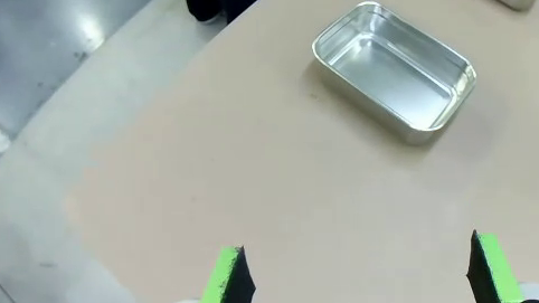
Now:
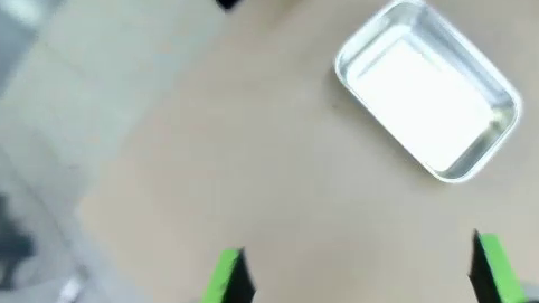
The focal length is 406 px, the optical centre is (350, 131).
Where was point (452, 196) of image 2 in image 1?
[432, 162]
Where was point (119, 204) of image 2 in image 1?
[102, 193]
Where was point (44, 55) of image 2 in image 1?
[21, 153]
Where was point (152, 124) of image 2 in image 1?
[143, 119]
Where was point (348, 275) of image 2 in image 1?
[341, 245]
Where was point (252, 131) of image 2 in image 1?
[237, 118]
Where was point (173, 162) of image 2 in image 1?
[161, 150]
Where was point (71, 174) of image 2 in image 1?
[44, 271]
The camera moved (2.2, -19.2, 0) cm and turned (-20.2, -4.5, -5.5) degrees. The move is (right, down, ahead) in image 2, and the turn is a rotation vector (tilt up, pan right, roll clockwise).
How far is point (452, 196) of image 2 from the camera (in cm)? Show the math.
In image 1: (432, 162)
Lens distortion: small
Without the rotation = (432, 162) rotated by (20.2, 4.5, 5.5) degrees = (473, 25)
Disparity in y = 25 - 196 = -171 px
Pixels from centre = 25 - 131 = -106 px
Depth = (focal length * move down - pixels from centre * move ahead) / disparity = (406 * (-19.2) - (-106) * 0) / (-171) = (-7795.2 - 0) / (-171) = -7795.2 / (-171) = 45.6 cm
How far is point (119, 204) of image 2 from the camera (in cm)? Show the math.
In image 1: (102, 193)
Lens distortion: too large to triangulate
Depth ≈ 43.1 cm
